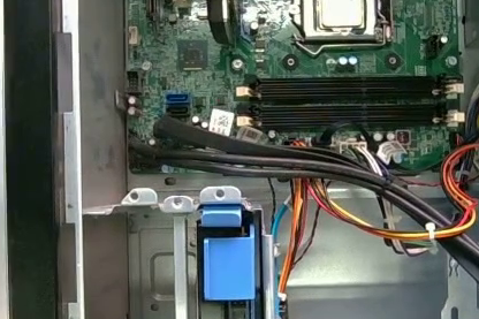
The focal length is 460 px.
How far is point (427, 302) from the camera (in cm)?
34.9
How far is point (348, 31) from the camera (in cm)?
32.9
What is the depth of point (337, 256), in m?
0.35
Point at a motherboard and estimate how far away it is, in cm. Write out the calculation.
Position in the image: (286, 23)
Endpoints: (128, 37), (457, 37)
Size in the image = 457 - 128 = 329 px
Actual size ≈ 24.2 cm
Depth = focal length × actual size / size in the image = 460 × 24.2 / 329 = 33.8 cm
